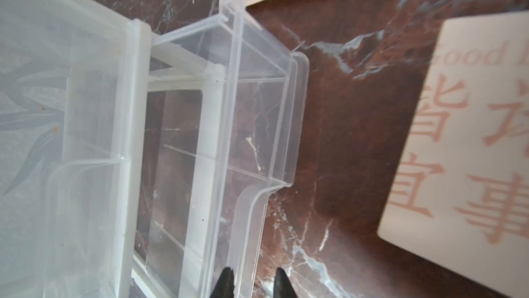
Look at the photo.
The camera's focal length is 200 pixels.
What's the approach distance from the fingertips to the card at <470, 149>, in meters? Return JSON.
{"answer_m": 0.015}
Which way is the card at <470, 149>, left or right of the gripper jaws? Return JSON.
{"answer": "right"}
